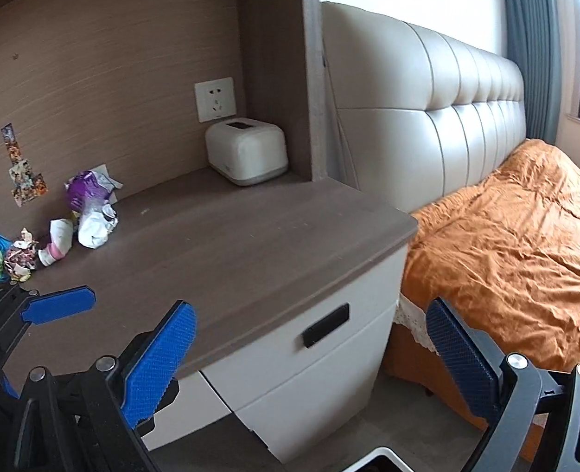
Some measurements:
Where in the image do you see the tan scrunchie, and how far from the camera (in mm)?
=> I can't find the tan scrunchie in this picture.
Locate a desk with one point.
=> <242, 254>
